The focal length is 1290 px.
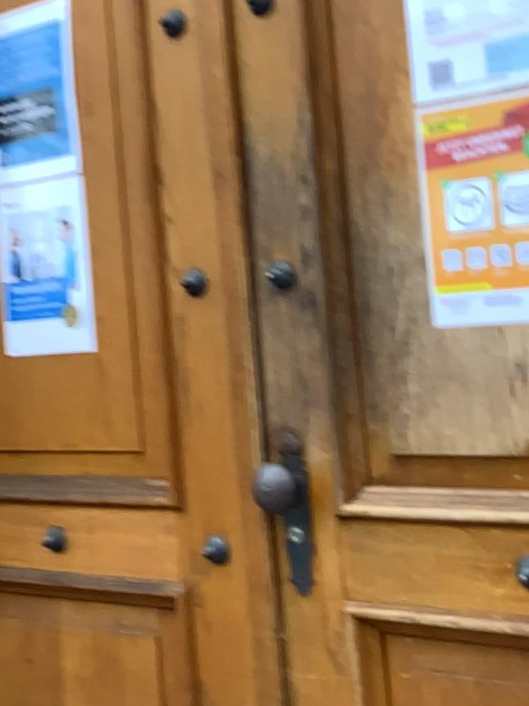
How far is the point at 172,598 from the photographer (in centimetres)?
206

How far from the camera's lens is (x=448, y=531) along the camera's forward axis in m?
1.76

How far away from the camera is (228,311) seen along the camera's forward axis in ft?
6.37

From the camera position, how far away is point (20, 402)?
225 centimetres

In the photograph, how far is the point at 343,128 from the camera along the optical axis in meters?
1.80

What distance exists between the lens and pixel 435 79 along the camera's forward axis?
5.63 ft

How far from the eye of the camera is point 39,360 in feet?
7.21

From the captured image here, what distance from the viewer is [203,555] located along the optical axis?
6.62 ft

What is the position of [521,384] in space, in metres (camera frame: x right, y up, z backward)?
(0.33, -0.04, -1.70)

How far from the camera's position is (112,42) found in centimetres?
205
